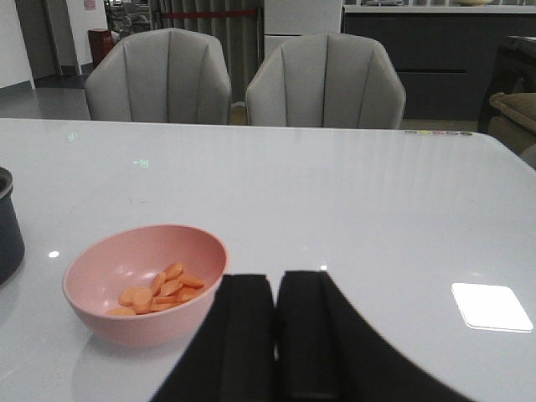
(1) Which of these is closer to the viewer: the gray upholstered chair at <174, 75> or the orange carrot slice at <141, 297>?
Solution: The orange carrot slice
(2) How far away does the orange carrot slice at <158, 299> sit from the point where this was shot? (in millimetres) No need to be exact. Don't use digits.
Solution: Three hundred sixty-eight millimetres
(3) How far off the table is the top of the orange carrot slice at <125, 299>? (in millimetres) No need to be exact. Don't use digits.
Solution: Seventeen millimetres
